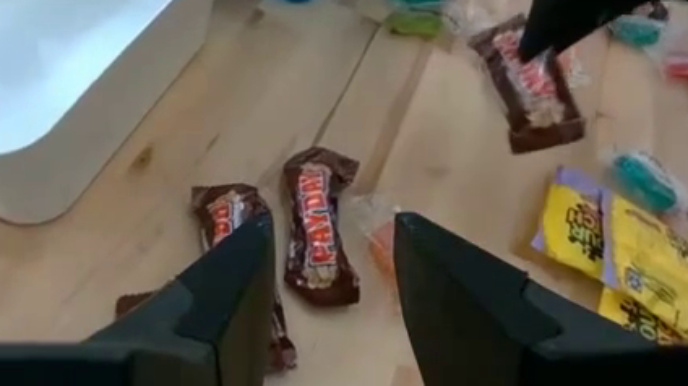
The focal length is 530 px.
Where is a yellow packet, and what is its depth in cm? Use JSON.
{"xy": [653, 253], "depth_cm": 31.0}
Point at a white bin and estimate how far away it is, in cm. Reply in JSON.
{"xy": [0, 64], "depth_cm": 31.4}
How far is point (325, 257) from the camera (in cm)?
26.5
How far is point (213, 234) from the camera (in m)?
0.266
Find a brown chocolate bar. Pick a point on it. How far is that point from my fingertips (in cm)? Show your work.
Where the fingertips would meet: at (337, 234), depth ≈ 11.0 cm
Brown chocolate bar: at (322, 276), depth ≈ 26.4 cm
Ahead = object depth - fingertip depth = 26.4 - 11.0 = 15.4 cm
Right of the fingertips ≈ 0.7 cm
Down from the fingertips ≈ 4.8 cm
Total distance = sqrt(ahead^2 + right^2 + down^2) = sqrt(15.4^2 + 0.7^2 + 4.8^2) = 16.1 cm
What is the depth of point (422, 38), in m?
0.406
